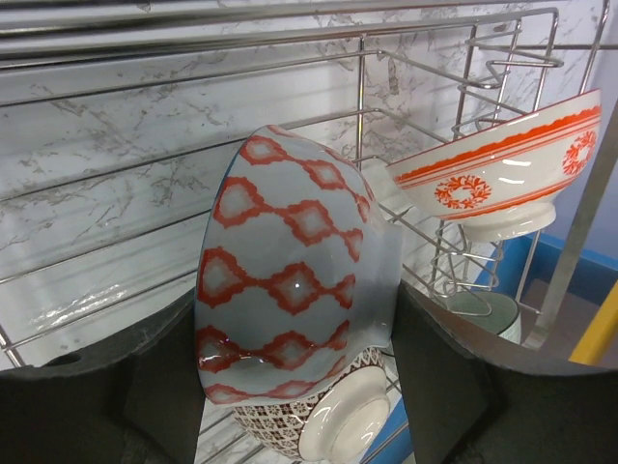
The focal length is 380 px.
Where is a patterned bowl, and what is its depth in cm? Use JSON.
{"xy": [331, 425], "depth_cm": 21.9}
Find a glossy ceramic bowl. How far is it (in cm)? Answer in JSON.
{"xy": [492, 181], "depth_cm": 17.5}
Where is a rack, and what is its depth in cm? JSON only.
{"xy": [45, 36], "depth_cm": 14.0}
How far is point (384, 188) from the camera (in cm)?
30.2
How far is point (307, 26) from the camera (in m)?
0.205
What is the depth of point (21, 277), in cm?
16.6
